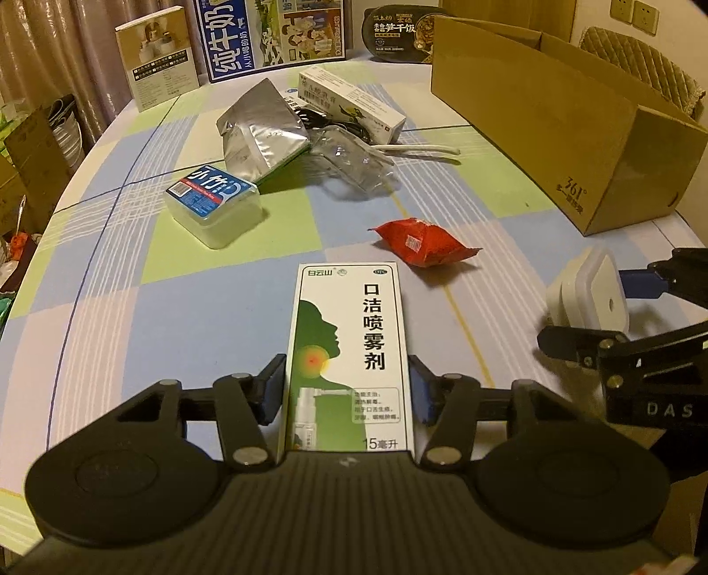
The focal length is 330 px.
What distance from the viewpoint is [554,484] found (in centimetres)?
4.4

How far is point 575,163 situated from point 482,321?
0.562 ft

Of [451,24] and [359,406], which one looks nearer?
[359,406]

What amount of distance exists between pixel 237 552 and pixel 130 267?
264 millimetres

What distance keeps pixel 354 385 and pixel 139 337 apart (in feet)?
0.515

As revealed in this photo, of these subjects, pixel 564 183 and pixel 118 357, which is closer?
pixel 118 357

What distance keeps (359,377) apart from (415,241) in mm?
103

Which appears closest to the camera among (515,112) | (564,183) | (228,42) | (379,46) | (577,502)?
(577,502)

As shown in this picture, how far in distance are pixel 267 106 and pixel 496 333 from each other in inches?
11.61

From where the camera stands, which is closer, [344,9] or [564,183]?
[564,183]

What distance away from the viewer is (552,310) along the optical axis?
156 mm

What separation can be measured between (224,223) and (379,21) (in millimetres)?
552

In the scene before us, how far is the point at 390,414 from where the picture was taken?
125mm

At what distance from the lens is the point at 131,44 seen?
14.67 inches

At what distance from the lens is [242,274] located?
22.4 cm

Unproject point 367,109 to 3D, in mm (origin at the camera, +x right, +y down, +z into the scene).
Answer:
(19, -171, 297)

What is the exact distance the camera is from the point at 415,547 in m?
0.038

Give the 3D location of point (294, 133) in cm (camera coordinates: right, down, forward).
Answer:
(-4.8, -13.1, 27.0)

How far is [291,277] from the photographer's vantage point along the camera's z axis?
0.221 m

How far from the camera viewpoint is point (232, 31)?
457mm

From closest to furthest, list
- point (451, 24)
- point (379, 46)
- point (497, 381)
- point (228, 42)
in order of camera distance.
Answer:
1. point (497, 381)
2. point (451, 24)
3. point (228, 42)
4. point (379, 46)

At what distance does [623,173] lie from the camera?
184mm

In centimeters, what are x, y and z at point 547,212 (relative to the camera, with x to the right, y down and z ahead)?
(18.3, -6.4, 26.0)
